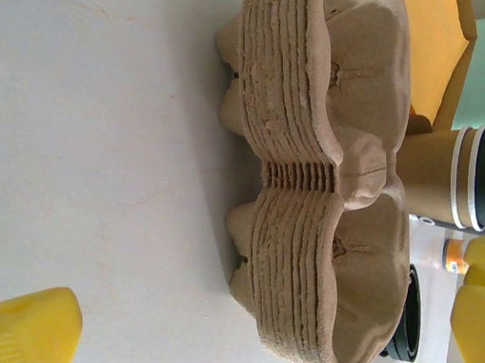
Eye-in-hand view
Aiming the end effector at the moulded-pulp cup carrier at (287, 131) requires, in the camera image, a move up.
The fingertips would come level with the moulded-pulp cup carrier at (287, 131) after a forward move of 0.090m.
The forward offset of the takeout coffee cup at (434, 179) from the gripper's fingertips along the gripper's axis is 0.197m.
Seen from the wrist camera, the takeout coffee cup at (434, 179) is offset from the fingertips by 0.138m right.
Aligning the TCP with the moulded-pulp cup carrier at (287, 131) requires a shift to the right.
